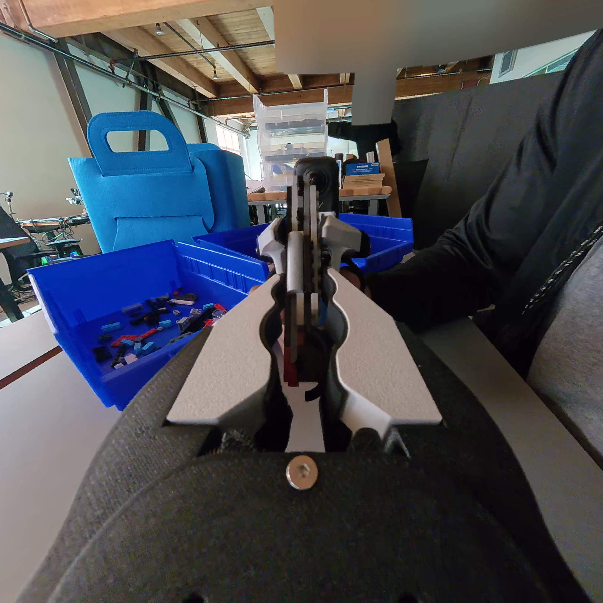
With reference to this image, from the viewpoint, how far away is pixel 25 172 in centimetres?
320.8

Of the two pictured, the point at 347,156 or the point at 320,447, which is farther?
the point at 347,156

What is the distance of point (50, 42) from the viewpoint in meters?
3.428

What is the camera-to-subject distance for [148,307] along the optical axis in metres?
0.463

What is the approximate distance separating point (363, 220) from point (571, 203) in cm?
47.9

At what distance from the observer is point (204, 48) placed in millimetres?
4363

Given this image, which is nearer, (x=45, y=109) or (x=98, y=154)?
(x=98, y=154)

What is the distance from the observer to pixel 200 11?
2.922m

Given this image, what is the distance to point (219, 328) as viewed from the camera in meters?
0.093

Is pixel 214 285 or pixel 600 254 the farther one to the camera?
pixel 214 285

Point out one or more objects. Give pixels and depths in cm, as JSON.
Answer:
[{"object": "blue felt bag", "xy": [146, 194], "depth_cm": 52.6}, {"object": "blue bin", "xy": [97, 286], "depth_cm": 43.0}]

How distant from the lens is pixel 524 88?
1.375 metres

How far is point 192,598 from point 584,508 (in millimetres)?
255

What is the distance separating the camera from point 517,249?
11.94 inches

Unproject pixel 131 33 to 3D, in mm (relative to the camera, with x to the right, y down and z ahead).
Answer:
(-2766, -4353, 4111)

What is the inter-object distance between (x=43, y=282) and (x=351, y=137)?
1.834 meters

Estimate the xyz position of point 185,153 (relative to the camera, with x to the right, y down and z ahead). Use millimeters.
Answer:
(-228, -291, 498)

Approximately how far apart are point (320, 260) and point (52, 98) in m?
5.593
